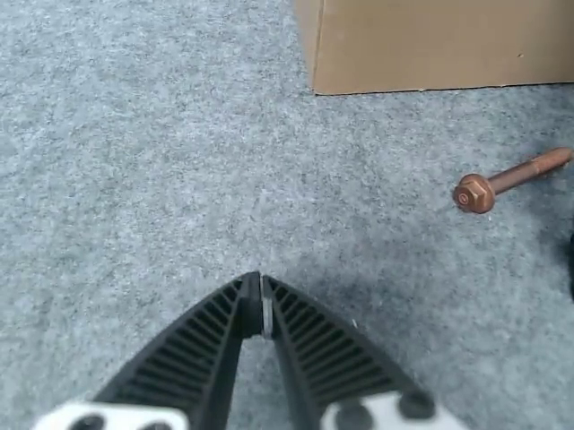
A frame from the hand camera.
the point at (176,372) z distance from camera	87 mm
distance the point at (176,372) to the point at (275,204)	126 mm
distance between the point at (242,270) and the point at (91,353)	71 mm
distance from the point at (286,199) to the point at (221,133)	56 mm
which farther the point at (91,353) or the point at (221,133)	The point at (221,133)
